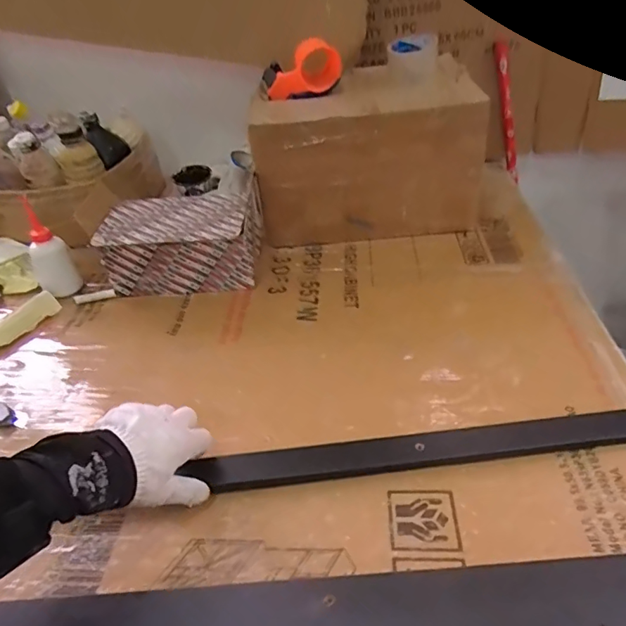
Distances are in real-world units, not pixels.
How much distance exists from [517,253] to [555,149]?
0.363 metres

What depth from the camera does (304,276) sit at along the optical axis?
80.2cm

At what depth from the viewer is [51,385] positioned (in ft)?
2.125

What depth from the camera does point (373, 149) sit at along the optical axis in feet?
2.482

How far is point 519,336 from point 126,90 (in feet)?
2.588

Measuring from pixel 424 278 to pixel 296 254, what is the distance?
21.8 cm

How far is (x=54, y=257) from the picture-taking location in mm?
748

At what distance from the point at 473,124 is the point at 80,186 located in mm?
608

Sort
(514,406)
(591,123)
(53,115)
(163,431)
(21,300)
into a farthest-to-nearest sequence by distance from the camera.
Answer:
(591,123) > (53,115) > (21,300) > (514,406) > (163,431)

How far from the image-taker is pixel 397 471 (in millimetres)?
519

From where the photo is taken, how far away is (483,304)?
0.720m

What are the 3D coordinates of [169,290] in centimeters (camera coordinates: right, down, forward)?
(-22.3, -3.5, 77.8)

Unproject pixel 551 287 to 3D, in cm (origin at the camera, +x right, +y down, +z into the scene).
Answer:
(34.3, -3.7, 72.5)

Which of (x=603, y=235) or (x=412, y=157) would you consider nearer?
(x=412, y=157)

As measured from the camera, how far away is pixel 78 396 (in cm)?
62.2

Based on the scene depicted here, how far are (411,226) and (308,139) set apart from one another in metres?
0.232

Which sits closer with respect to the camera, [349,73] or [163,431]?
[163,431]

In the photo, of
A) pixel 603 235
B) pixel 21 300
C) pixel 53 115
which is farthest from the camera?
pixel 603 235

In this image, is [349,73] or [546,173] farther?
[546,173]

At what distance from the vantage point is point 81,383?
0.643 meters

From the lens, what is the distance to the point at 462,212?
83.1 centimetres

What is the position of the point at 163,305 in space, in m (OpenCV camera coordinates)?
(-0.227, -0.011, 0.763)

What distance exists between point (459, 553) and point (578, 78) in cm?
87.8
